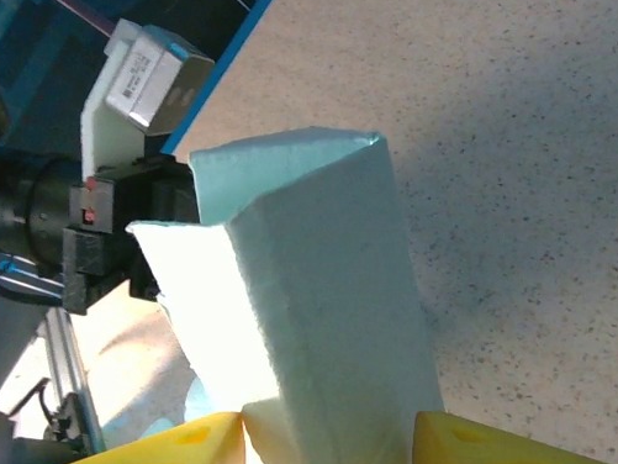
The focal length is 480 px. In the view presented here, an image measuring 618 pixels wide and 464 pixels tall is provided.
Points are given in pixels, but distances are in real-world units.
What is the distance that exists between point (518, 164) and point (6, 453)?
49.7cm

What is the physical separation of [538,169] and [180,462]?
0.289 meters

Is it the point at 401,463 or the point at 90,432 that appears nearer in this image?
the point at 401,463

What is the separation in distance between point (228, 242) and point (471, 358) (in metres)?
0.245

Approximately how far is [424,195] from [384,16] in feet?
0.730

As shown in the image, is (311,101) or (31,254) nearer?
(31,254)

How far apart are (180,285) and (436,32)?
1.308ft

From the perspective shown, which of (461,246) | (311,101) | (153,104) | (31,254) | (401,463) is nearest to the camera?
(401,463)

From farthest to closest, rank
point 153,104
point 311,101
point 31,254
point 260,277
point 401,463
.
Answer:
point 311,101 > point 31,254 > point 153,104 > point 401,463 > point 260,277

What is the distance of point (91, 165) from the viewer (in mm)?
226

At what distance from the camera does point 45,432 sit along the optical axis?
583 millimetres

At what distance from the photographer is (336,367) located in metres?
0.079

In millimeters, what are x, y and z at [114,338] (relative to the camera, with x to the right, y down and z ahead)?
(-233, 128, 575)

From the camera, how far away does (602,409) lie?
0.222 metres

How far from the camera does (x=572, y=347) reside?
242 mm

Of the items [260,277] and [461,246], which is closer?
[260,277]

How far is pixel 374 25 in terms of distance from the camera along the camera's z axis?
0.482 metres

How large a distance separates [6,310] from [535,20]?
2.506 ft

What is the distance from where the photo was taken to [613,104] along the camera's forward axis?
283 mm

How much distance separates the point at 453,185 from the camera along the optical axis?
13.26 inches

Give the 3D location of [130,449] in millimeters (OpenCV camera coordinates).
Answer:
(-28, 34, 73)

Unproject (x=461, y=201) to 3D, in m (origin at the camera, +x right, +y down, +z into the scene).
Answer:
(0.104, -0.020, 0.326)

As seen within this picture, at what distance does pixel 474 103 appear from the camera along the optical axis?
35.5 cm
